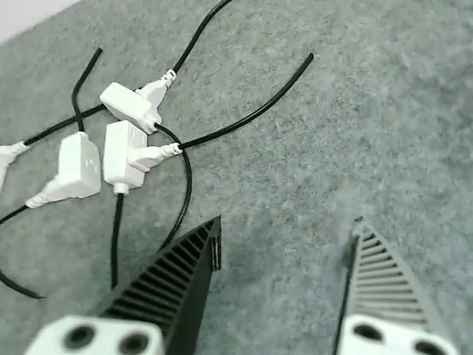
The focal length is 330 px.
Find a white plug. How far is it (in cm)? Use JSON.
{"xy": [137, 106], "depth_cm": 26.7}
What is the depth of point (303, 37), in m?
0.27
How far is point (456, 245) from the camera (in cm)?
17.1
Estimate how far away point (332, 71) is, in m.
0.24
